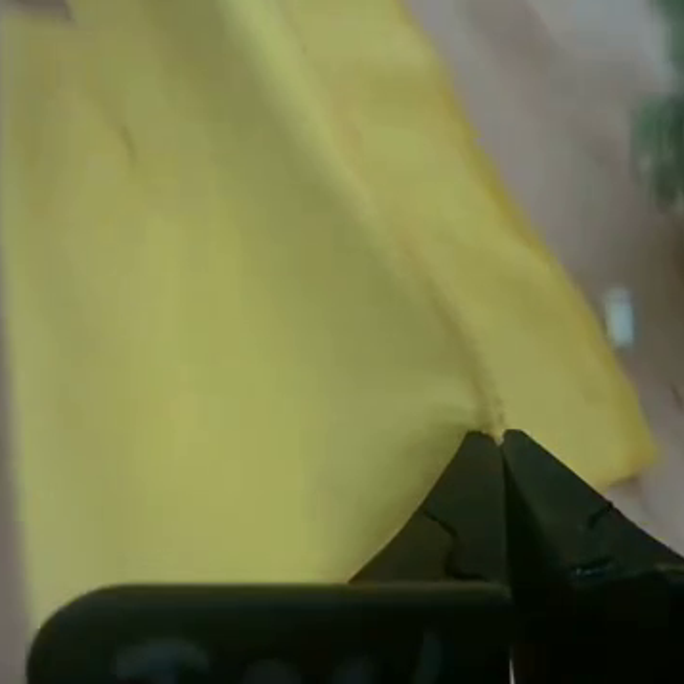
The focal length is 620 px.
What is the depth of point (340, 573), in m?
0.191
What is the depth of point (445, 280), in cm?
23.6
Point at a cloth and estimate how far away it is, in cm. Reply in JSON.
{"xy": [196, 478], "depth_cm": 20.4}
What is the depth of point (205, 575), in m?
0.190
